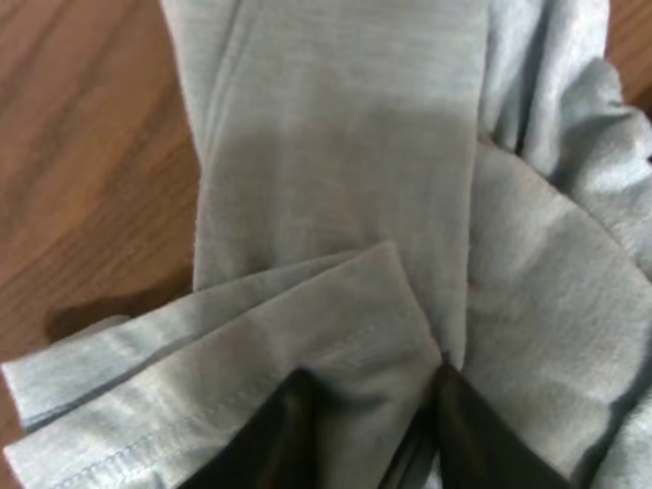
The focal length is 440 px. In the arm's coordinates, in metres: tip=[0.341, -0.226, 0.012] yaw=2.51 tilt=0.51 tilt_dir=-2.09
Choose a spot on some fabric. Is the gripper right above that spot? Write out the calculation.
Fabric: pixel (439, 223)
Going straight down, the gripper lands at: (370, 404)
Gap right in the picture ~ 0.015 m
Gap up in the picture ~ 0.040 m
Picture right, in the arm's axes = (cos(yaw), sin(yaw)) = (cos(2.51), sin(2.51)) = (-0.807, 0.590)
Picture up, in the arm's axes = (-sin(yaw), cos(yaw)) = (-0.590, -0.807)
Move = gap right * picture right + gap up * picture up = 0.015 * (-0.807, 0.590) + 0.040 * (-0.590, -0.807) = (-0.036, -0.023) m
Goal = tip + move = (0.341, -0.226) + (-0.036, -0.023) = (0.305, -0.249) m
Distance to move = sqrt((-0.036)**2 + (-0.023)**2) = 0.043 m
Lined up (within 0.02 m)? 0.043 >= 0.02, so no
